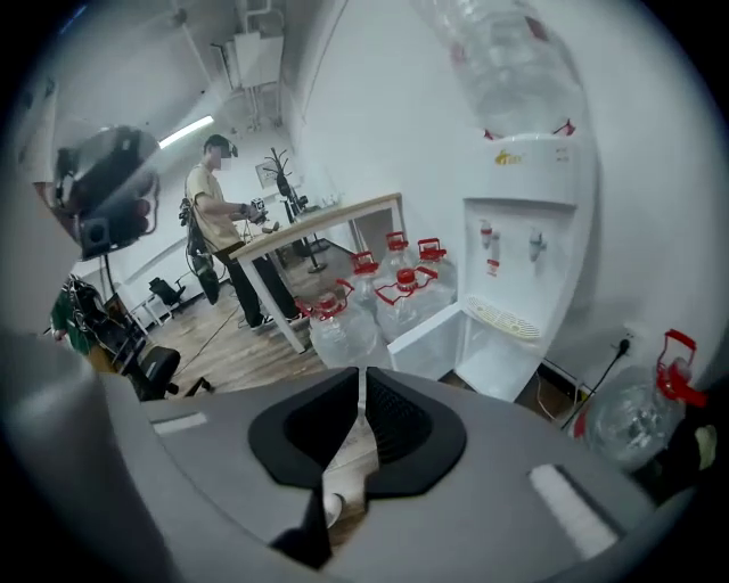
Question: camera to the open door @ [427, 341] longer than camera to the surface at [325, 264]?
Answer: no

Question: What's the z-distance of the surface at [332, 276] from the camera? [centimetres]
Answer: 215.0 cm

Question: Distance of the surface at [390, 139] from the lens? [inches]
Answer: 32.0 in

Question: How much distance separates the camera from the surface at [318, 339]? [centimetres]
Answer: 58.4 cm

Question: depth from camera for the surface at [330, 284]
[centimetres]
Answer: 196.6 cm

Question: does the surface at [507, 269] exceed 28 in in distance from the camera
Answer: no

